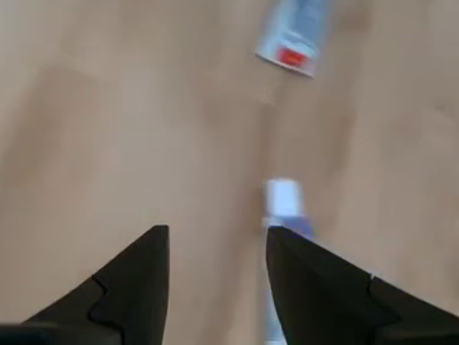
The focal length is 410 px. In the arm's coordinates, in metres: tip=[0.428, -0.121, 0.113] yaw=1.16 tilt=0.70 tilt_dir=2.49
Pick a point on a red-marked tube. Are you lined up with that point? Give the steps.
Red-marked tube: pixel (297, 27)
Going straight down, the gripper lands at: (161, 280)
Gap right in the image ≈ 0.080 m
Gap up in the image ≈ 0.154 m
Image right, in the arm's axes = (cos(yaw), sin(yaw)) = (cos(1.16), sin(1.16)) = (0.399, 0.917)
Image up, in the arm's axes = (-sin(yaw), cos(yaw)) = (-0.917, 0.399)
Move = gap right × image right + gap up × image up = 0.080 × (0.399, 0.917) + 0.154 × (-0.917, 0.399) = (-0.109, 0.135) m
Target = tip + move = (0.428, -0.121) + (-0.109, 0.135) = (0.319, 0.014) m
Length of the move = √((-0.109)² + 0.135²) = 0.174 m
Lined up (within 0.02 m)? 0.174 ≥ 0.02, so no
